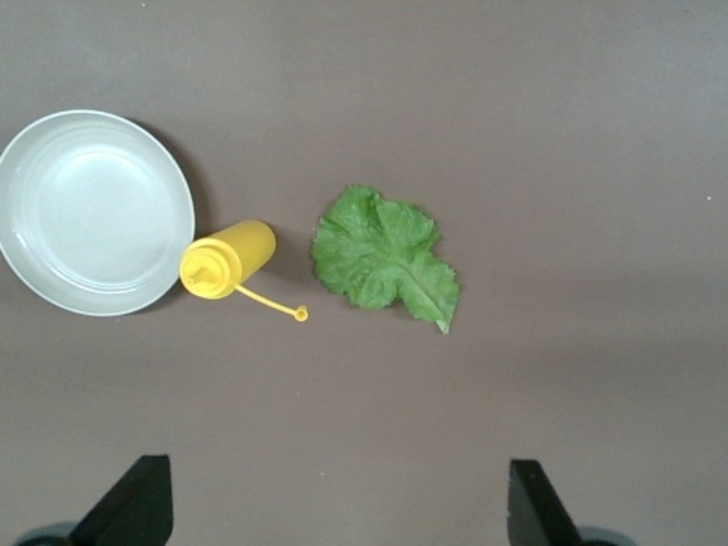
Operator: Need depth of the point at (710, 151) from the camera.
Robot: The depth is 53.5 cm.
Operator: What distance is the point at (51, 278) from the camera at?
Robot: Approximately 58.5 cm.
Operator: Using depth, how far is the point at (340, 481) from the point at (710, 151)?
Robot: My estimate is 50.6 cm.
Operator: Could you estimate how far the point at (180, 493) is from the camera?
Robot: Looks like 64.6 cm.
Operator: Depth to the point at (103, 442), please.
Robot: Roughly 63.7 cm from the viewpoint.
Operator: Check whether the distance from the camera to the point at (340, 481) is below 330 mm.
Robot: No
